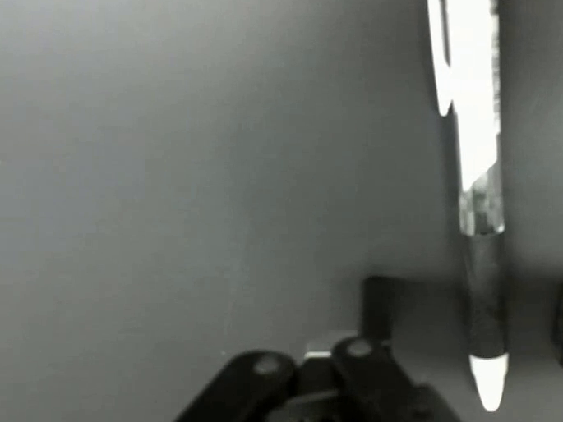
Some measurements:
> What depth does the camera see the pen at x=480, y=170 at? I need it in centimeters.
I'd estimate 14 centimeters.
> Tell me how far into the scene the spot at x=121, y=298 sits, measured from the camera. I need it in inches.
Roughly 7 inches.
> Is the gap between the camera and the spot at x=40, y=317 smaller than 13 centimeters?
No
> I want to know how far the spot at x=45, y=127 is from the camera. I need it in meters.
It's about 0.17 meters away.
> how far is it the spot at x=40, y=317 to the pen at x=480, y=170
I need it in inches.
Estimated: 5 inches.
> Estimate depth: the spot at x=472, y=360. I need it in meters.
It's roughly 0.16 meters from the lens.
